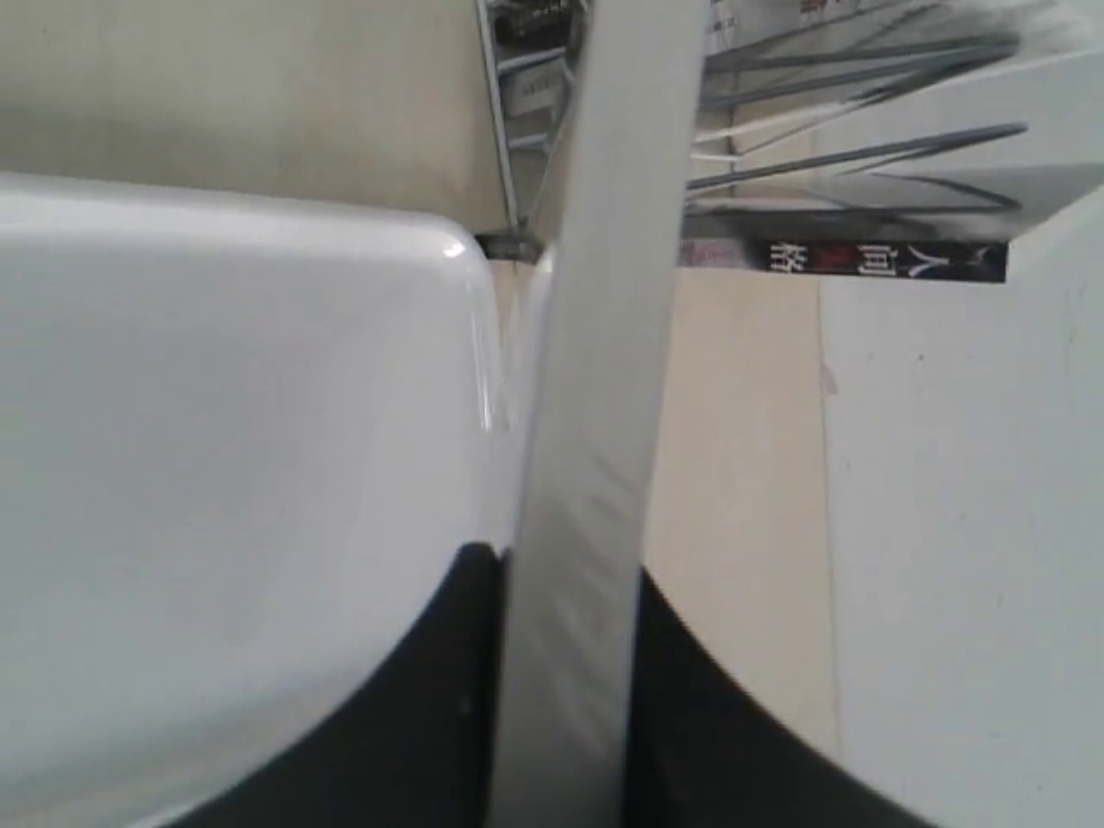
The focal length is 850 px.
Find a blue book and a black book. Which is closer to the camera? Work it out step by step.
Blue book: at (604, 345), depth ≈ 8.0 cm
Black book: at (863, 259), depth ≈ 25.2 cm
Depths: 8.0 < 25.2
Answer: blue book
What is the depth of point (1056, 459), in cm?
48.4
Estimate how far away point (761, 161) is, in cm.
54.3
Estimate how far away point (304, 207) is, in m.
0.308
